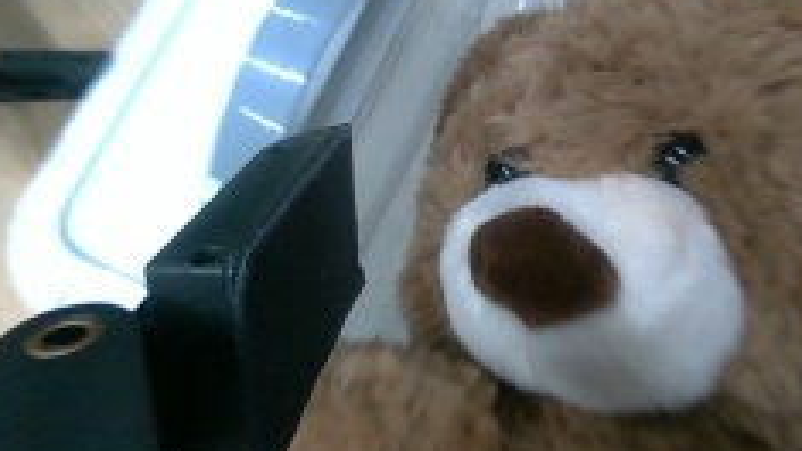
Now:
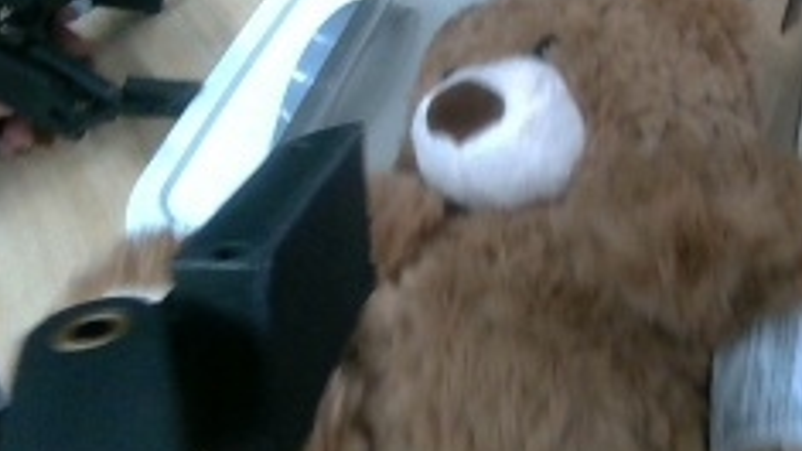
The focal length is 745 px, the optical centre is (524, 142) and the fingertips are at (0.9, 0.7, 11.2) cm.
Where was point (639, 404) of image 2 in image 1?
out of view
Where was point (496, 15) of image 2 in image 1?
[586, 78]
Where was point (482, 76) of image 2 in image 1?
[575, 212]
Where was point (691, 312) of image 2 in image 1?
out of view
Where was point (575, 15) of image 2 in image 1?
[728, 101]
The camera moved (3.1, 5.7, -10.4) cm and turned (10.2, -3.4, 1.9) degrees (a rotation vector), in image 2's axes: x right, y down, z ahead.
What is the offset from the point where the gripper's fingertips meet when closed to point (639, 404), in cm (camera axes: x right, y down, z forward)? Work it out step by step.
In image 1: out of view, so can't triangulate
Depth ≈ 18.3 cm
Right of the camera = (x - centre x) × depth / focal length = (639 - 524) × 18.3 / 745 = 2.8 cm
Down from the camera = (y - centre y) × depth / focal length = (404 - 142) × 18.3 / 745 = 6.4 cm
Offset = (right, down, depth) - fingertips = (2.8, 6.4, 18.3) - (0.9, 0.7, 11.2) = (1.9, 5.7, 7.1) cm
Between the fingers? no
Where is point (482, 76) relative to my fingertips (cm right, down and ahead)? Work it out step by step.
In image 1: (575, 212)
Lens distortion: small
Without the rotation = (575, 212) rotated by (-10.2, 3.4, -1.9) degrees = (627, 348)
Shift in y = 348 - 76 = 272 px
Pixels from centre = 348 - 142 = 206 px
Depth = (focal length × move down - pixels from centre × move ahead) / shift = (745 × 5.7 - 206 × (-10.4)) / 272 = (4246.5 - (-2142.4)) / 272 = 6388.9 / 272 = 23.5 cm
Right of the camera = (x - centre x) × depth / focal length = (482 - 524) × 23.5 / 745 = -1.3 cm
Down from the camera = (y - centre y) × depth / focal length = (76 - 142) × 23.5 / 745 = -2.1 cm
Offset = (right, down, depth) - fingertips = (-1.3, -2.1, 23.5) - (0.9, 0.7, 11.2) = (-2.2, -2.8, 12.3) cm
Between the fingers? no
